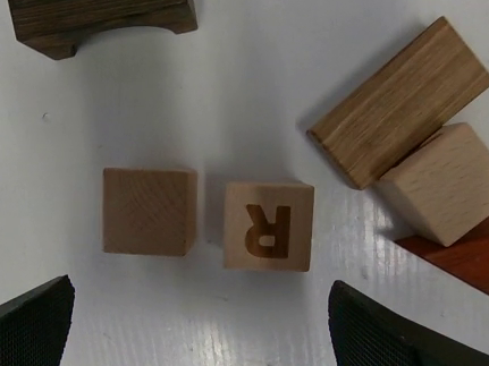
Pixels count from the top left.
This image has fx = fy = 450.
> Suppose the dark brown arch block near [62, 2] was accidentally set down in the plain cube near [148, 206]'s spot. To return it, should it go left or right in this view?
Options: left | right
left
> To tow the plain cube near [148, 206] farther from the dark brown arch block near [62, 2], which way should the robot drag it, left or right?
Options: right | left
right
> If the photo were read like a map with north at the top, which of the dark brown arch block near [62, 2] or the plain cube near [148, 206] would be further south?
Options: the dark brown arch block | the plain cube
the plain cube
